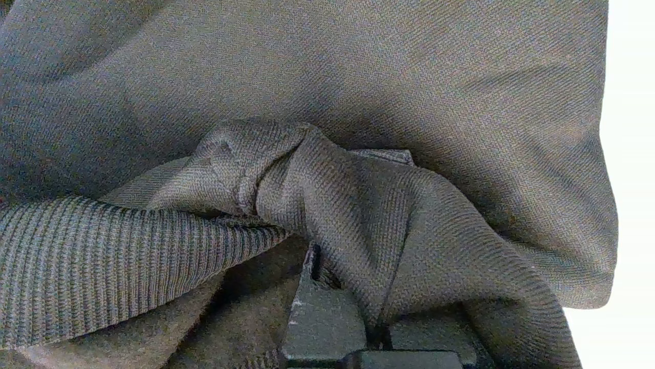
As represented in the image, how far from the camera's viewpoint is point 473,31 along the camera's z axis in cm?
10.7

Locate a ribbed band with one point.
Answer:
(103, 257)

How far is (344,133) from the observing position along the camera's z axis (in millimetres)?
124

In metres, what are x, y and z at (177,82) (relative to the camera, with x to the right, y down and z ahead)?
(-0.057, -0.039, 0.123)

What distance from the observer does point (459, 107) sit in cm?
11.3

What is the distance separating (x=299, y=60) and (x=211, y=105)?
37 mm

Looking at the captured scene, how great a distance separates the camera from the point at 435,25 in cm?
10.8

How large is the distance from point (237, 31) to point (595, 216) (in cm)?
14.4

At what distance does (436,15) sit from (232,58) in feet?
0.239

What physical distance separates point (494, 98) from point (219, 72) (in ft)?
0.321

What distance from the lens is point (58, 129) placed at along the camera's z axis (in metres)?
0.125

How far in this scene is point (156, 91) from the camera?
0.405ft

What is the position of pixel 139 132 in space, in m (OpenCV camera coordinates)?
(-0.074, -0.021, 0.128)

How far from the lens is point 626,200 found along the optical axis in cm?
14.6

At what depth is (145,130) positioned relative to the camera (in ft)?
0.420
